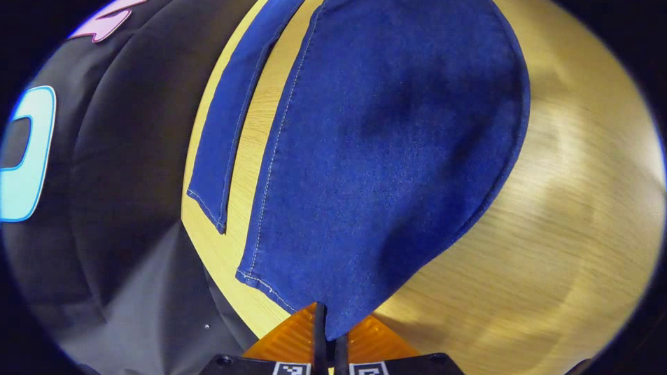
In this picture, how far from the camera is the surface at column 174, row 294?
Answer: 33.3 centimetres.
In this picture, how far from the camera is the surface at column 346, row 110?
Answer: 13.3 centimetres.
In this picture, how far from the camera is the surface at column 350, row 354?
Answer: 6.8 centimetres.
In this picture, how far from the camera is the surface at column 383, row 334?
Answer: 8.3 centimetres.
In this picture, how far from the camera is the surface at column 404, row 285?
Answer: 10.5 centimetres.
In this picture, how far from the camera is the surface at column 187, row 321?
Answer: 30.7 centimetres.
